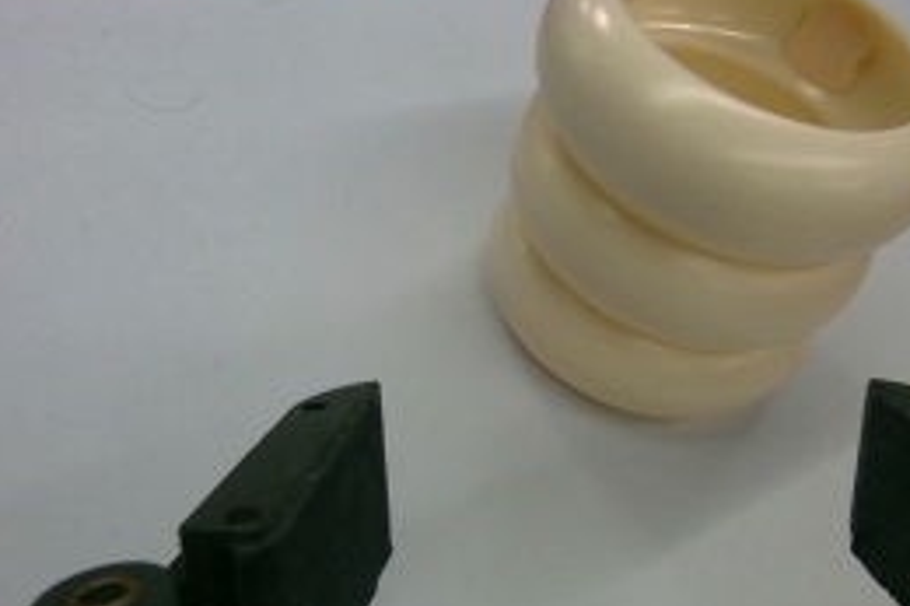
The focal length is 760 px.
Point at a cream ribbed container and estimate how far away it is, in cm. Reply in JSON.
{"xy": [729, 155], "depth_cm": 15.5}
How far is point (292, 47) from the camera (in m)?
0.290
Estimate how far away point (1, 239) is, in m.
0.209
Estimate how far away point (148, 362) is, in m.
0.199
